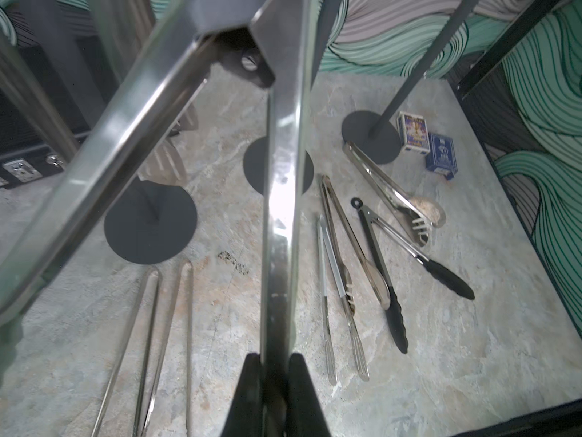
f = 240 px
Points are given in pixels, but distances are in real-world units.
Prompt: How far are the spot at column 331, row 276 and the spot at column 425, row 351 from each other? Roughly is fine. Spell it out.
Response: nineteen centimetres

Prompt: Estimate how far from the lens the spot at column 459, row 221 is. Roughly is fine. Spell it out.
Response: fifty-five centimetres

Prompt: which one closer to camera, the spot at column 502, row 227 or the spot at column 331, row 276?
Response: the spot at column 331, row 276

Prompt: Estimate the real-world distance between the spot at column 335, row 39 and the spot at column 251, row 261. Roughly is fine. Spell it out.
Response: fifty-three centimetres

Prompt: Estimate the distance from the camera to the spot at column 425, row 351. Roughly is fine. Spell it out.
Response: forty-two centimetres

